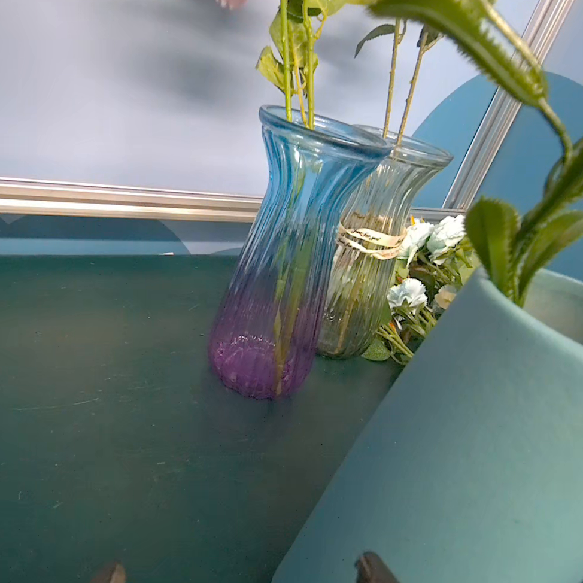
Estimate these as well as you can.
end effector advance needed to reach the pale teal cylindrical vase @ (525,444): 19 millimetres
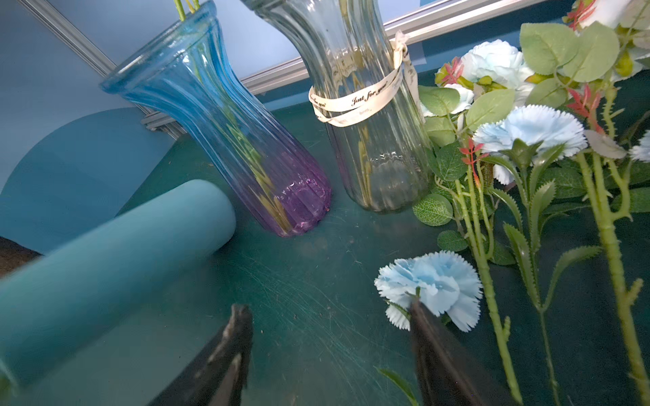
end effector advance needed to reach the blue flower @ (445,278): 52 millimetres
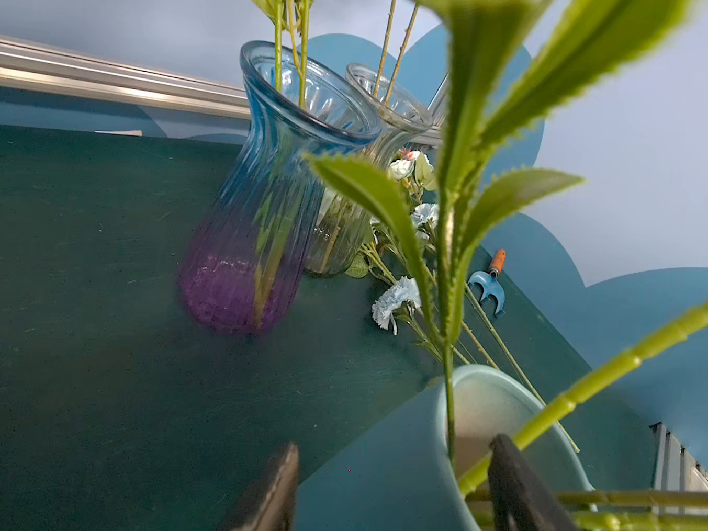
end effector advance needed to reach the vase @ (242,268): 178 millimetres
